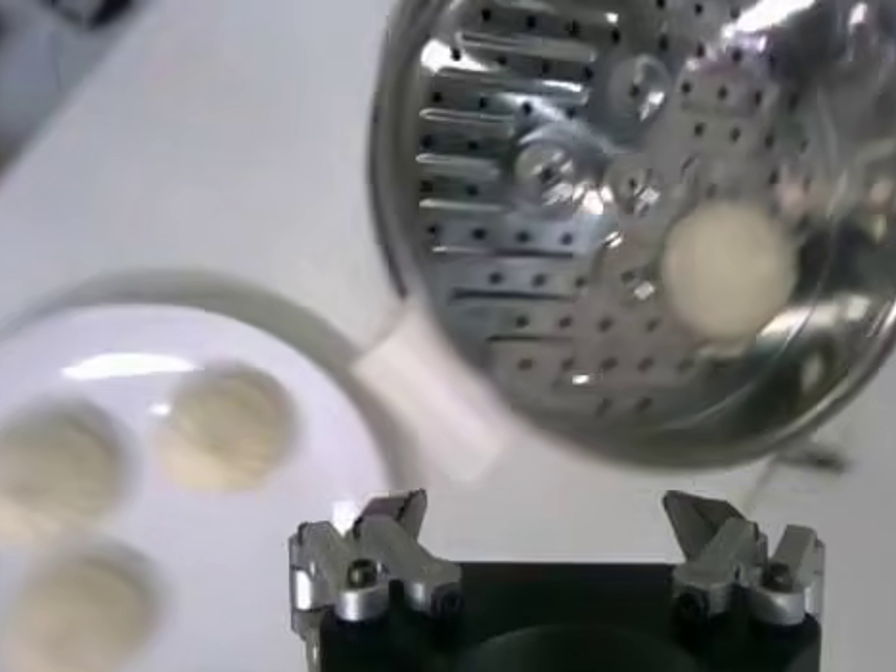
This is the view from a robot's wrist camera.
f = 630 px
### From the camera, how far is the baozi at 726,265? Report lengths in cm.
~34.4 cm

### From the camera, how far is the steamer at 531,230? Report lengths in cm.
~34.8 cm

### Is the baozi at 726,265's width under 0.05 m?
no

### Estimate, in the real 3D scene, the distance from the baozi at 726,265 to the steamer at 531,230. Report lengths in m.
~0.109 m

